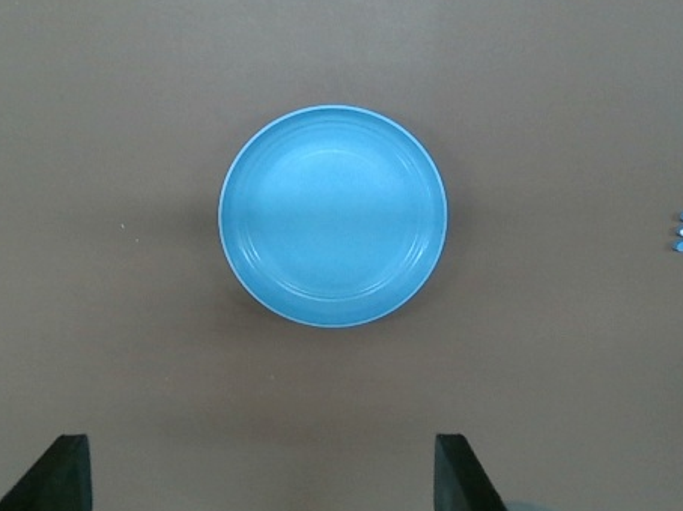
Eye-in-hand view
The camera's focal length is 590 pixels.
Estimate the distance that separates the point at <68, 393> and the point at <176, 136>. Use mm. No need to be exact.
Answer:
Approximately 280 millimetres
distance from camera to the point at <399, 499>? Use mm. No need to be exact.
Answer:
Approximately 610 millimetres
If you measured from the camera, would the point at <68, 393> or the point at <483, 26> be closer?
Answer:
The point at <483, 26>
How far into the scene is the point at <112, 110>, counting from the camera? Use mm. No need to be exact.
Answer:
Approximately 495 millimetres
